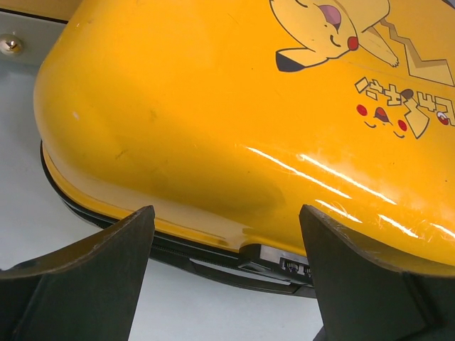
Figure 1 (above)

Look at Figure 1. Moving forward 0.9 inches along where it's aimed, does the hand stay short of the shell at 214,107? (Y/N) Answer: Y.
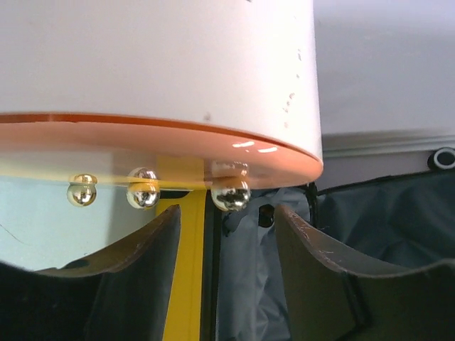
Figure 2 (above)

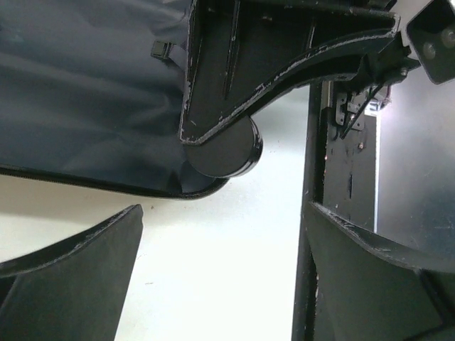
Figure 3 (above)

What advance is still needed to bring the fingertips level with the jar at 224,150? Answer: Approximately 1.4 inches.
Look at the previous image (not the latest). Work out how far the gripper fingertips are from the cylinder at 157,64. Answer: Approximately 3.3 inches.
